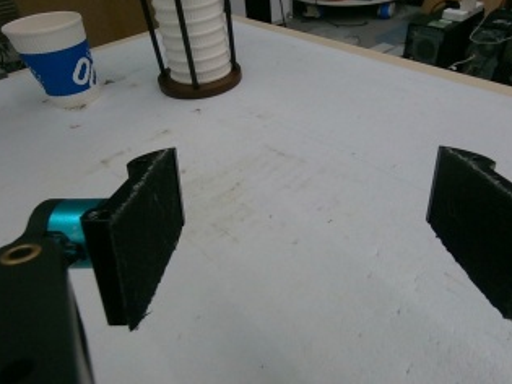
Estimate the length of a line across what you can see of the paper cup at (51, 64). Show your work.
True size ≈ 11.2 cm
Edges: (39, 15), (63, 106)
Size in pixels = √((63 - 39)² + (106 - 15)²) = 94 px
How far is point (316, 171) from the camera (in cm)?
30.6
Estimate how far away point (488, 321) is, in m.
0.20
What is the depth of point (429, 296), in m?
0.21
